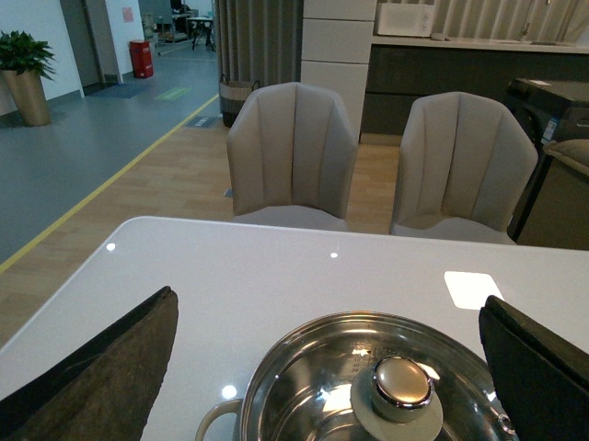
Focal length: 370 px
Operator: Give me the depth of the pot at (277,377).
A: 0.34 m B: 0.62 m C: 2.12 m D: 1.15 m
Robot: A
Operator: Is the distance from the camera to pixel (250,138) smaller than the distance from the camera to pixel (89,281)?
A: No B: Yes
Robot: A
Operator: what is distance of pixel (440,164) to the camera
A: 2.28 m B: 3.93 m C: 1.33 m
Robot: C
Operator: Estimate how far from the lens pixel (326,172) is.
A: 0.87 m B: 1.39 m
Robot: B
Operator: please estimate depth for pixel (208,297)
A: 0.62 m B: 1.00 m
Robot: A
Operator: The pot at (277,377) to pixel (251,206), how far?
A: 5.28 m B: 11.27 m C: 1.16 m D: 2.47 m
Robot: C
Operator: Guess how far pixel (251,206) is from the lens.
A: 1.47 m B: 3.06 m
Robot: A
